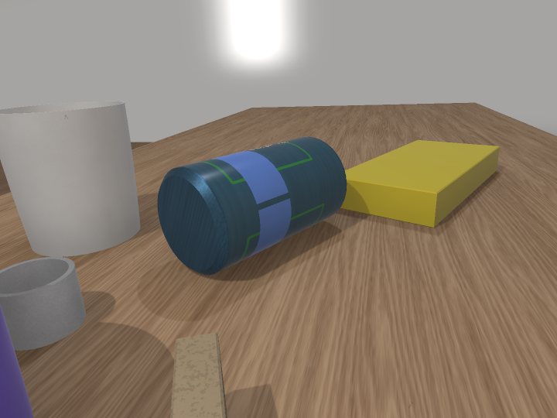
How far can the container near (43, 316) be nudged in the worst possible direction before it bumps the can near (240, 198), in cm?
5.8 centimetres

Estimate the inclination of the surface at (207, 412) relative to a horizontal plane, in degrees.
0°

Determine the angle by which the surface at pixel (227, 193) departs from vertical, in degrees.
38°

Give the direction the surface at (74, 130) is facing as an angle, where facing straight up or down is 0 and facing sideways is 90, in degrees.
90°

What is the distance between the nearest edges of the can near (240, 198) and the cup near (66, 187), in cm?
4.7 centimetres

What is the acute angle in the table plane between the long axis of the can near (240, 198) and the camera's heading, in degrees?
43°

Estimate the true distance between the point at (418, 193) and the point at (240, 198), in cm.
14.3 centimetres

